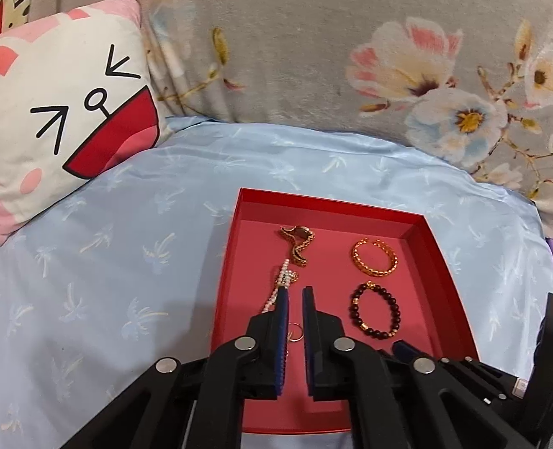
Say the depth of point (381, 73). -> 350 mm
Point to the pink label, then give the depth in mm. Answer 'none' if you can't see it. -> none
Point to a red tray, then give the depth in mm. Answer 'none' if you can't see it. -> (329, 206), 302 mm
